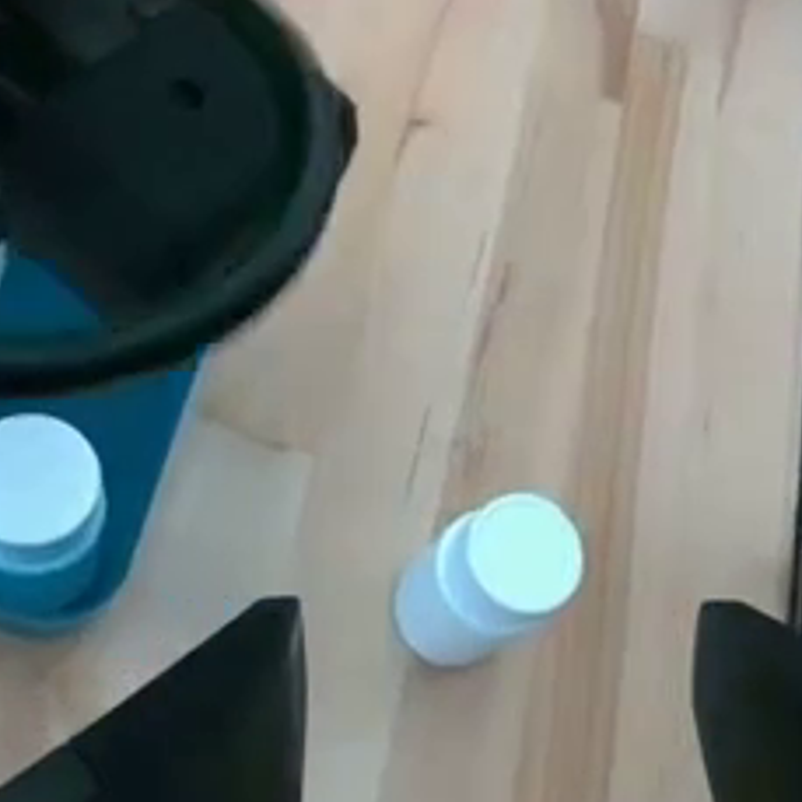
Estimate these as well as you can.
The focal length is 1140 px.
<question>If the white cap @ 29,474 had been mistakenly moved to exactly where the bottle @ 488,583 is, which way would it need to go back in the image, right or left?</question>
<answer>left</answer>
<question>Measured horizontally, which is nearer the left border of the photo: the white cap @ 29,474 or the bottle @ 488,583?</question>
<answer>the white cap</answer>
